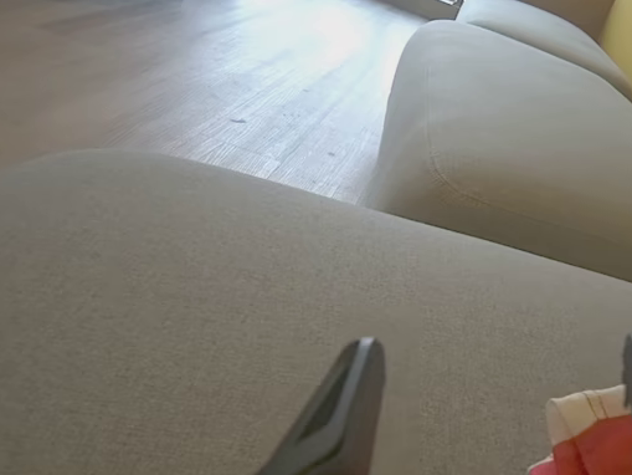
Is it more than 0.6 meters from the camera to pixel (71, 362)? no
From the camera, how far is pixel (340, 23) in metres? 2.416
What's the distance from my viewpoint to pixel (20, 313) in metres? 0.309
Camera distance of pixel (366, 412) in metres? 0.094
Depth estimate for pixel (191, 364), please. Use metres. 0.288
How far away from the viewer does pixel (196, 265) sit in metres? 0.357
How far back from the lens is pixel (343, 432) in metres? 0.085
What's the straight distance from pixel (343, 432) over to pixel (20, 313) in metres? 0.258
